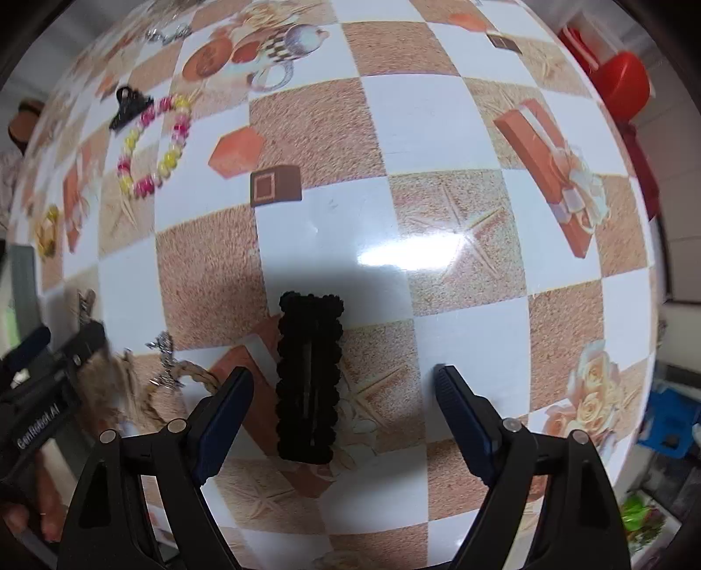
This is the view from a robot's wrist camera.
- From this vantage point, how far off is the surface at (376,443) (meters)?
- I'd estimate 0.121 meters.
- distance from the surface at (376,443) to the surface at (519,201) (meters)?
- They're about 0.144 meters apart.
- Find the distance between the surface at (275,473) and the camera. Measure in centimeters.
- The camera is 12.5 centimeters from the surface at (275,473).
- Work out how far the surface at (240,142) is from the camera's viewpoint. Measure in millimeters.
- It's 118 millimeters away.
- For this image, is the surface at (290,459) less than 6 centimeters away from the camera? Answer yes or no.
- no
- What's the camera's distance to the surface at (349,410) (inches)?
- That's 4.7 inches.
